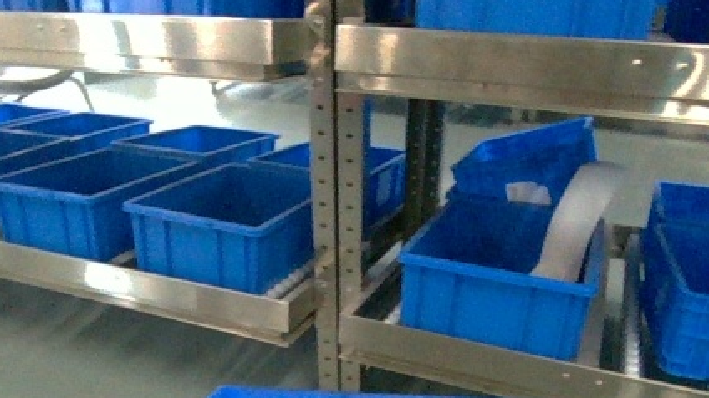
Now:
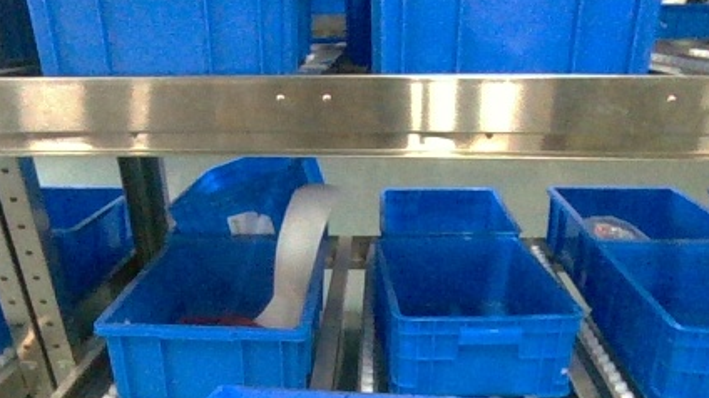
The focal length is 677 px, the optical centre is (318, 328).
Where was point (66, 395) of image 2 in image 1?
[355, 312]
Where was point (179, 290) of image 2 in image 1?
[453, 243]
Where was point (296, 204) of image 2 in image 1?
[580, 179]
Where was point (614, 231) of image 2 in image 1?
out of view
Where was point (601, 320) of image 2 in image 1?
out of view
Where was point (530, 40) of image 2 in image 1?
out of view
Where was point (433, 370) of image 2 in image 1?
out of view
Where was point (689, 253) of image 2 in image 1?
out of view
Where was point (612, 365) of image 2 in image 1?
out of view
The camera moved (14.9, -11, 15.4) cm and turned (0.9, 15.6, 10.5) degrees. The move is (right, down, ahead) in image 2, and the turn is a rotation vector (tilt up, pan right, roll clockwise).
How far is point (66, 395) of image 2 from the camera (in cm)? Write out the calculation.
Match in image 1: (355, 312)
Lens distortion: small
Without the rotation = (355, 312) rotated by (-0.9, -15.6, -10.5) degrees = (167, 333)
Disparity in x = 167 − 66 = 101 px
Pixels from centre = 167 − 318 = -151 px
Depth = (focal length × move right − pixels from centre × move ahead) / disparity = (677 × 14.9 − (-151) × 15.4) / 101 = (10087.3 − (-2325.4)) / 101 = 12412.7 / 101 = 122.9 cm
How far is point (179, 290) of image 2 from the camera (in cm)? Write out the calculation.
Match in image 1: (453, 243)
Lens distortion: small
Without the rotation = (453, 243) rotated by (-0.9, -15.6, -10.5) degrees = (251, 249)
Disparity in x = 251 − 179 = 72 px
Pixels from centre = 251 − 318 = -67 px
Depth = (focal length × move right − pixels from centre × move ahead) / disparity = (677 × 14.9 − (-67) × 15.4) / 72 = (10087.3 − (-1031.8)) / 72 = 11119.1 / 72 = 154.4 cm
